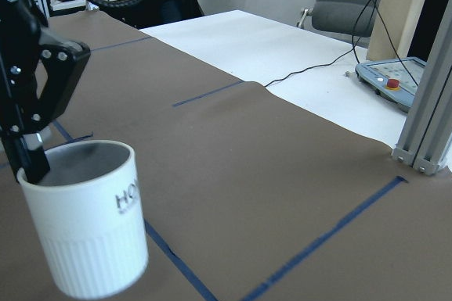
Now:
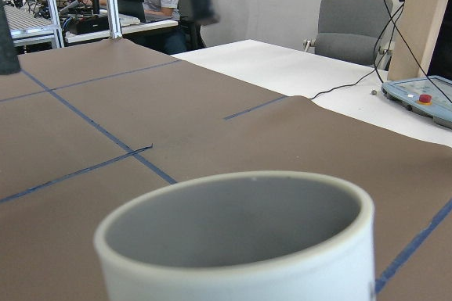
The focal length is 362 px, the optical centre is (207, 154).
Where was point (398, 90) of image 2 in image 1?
[370, 72]
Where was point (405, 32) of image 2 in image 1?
[385, 10]
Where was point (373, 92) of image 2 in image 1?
[346, 73]
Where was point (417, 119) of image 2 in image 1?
[383, 104]
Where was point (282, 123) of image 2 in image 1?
[228, 111]
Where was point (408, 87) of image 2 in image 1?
[381, 70]
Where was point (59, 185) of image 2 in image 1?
out of view
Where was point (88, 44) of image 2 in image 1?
[63, 17]
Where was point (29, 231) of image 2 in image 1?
out of view
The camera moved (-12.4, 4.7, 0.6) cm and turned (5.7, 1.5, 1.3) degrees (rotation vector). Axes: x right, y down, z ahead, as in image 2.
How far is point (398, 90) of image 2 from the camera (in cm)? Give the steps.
In image 1: (370, 72)
Lens distortion: small
Corrected for the turn = (370, 72) rotated by (-5.7, -1.5, -1.3) degrees = (355, 106)
Disparity in x = 355 - 398 = -43 px
Pixels from centre = 355 - 207 = 148 px
Depth = (focal length * move right - pixels from centre * move ahead) / disparity = (362 * (-12.4) - 148 * 0.6) / (-43) = (-4488.8 - 88.8) / (-43) = -4577.6 / (-43) = 106.5 cm
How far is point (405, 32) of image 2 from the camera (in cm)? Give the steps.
In image 1: (385, 10)
Lens distortion: small
Corrected for the turn = (385, 10) rotated by (-5.7, -1.5, -1.3) degrees = (365, 48)
Disparity in x = 365 - 405 = -40 px
Pixels from centre = 365 - 207 = 158 px
Depth = (focal length * move right - pixels from centre * move ahead) / disparity = (362 * (-12.4) - 158 * 0.6) / (-40) = (-4488.8 - 94.8) / (-40) = -4583.6 / (-40) = 114.6 cm
